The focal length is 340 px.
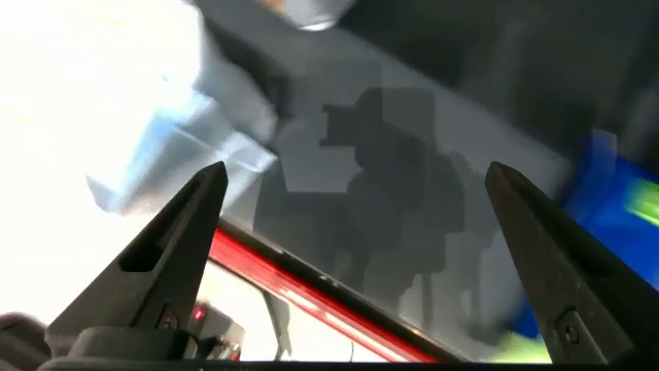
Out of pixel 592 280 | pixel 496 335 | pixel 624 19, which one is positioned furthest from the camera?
pixel 624 19

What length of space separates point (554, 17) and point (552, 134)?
0.266 feet

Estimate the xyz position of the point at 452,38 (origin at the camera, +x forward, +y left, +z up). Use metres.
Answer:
(0.221, -0.080, 0.096)

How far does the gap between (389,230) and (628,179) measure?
0.121 metres

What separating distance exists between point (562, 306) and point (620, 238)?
0.383 ft

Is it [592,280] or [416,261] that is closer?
[592,280]

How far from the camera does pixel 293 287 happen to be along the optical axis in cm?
19.6

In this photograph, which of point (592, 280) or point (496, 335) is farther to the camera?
point (496, 335)

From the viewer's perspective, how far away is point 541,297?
9.0cm

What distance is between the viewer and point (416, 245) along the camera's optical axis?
0.201m

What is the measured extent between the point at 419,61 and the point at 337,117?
0.065m

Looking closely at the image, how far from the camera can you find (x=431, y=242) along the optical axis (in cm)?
20.1

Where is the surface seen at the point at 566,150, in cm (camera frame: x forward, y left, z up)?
(21.2, -14.7, 2.2)

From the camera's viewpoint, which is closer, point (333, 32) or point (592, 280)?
point (592, 280)

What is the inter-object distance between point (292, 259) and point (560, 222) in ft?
0.460

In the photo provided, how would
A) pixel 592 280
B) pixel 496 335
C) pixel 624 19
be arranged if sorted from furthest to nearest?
pixel 624 19 → pixel 496 335 → pixel 592 280

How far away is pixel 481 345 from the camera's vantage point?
0.632 feet

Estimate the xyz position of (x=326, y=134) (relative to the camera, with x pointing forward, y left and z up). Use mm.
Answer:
(209, 2, 32)

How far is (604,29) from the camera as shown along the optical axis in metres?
0.225

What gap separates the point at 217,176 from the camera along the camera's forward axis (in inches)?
4.52

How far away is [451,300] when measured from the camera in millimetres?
196

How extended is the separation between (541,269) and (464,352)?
0.126 meters

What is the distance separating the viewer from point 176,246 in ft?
0.271
